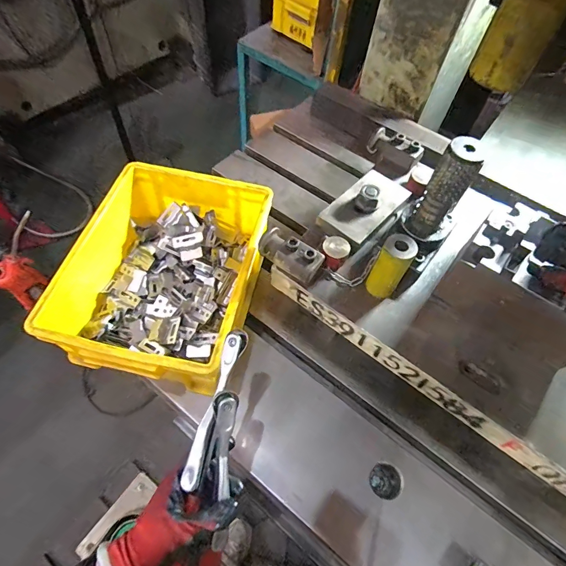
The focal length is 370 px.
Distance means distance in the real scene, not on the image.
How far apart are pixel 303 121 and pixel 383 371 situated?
657mm

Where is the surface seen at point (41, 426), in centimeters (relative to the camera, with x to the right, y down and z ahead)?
(-100.0, 59.4, 149.2)

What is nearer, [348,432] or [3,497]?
[348,432]

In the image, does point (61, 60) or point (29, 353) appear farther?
point (61, 60)

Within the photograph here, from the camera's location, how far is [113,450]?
1.568 meters

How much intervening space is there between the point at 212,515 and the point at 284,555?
92.8 centimetres

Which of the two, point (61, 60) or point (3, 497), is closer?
point (3, 497)

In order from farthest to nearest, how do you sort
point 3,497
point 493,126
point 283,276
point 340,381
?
point 3,497 → point 493,126 → point 340,381 → point 283,276

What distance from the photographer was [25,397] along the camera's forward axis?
1.519 metres

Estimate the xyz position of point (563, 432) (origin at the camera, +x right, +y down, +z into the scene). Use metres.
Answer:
(0.340, 0.182, 0.445)

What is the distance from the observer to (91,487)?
59.60 inches

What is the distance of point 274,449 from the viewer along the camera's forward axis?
21.13 inches

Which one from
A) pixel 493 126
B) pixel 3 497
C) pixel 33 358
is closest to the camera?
pixel 493 126

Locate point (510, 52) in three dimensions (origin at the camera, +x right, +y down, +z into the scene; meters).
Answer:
(0.151, -0.153, 0.248)

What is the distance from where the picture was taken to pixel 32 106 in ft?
7.384

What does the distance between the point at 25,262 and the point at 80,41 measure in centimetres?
208.4

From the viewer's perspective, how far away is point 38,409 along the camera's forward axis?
1.504 meters

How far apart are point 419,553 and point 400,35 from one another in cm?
93.4

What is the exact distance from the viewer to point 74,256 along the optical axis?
1.750ft

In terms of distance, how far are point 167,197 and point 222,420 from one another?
45.8 centimetres

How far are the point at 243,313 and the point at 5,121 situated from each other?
2.528m

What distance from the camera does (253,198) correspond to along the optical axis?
0.628 metres

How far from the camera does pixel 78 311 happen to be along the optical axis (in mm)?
562
